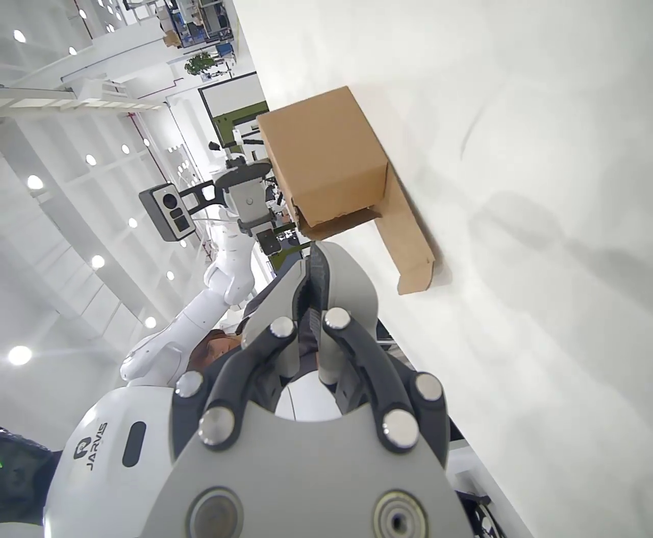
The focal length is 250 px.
Q: How far into the scene is point [66, 266], counting from the camera? Tell me briefly.
A: 14 ft.
Q: How far away from the viewer does point [90, 267] sit? Answer in a sentence.
A: Point [90, 267] sits about 15 ft away.
Q: Could you estimate how far point [109, 256] is from the camera? Tell me briefly.
A: 16 ft or so.
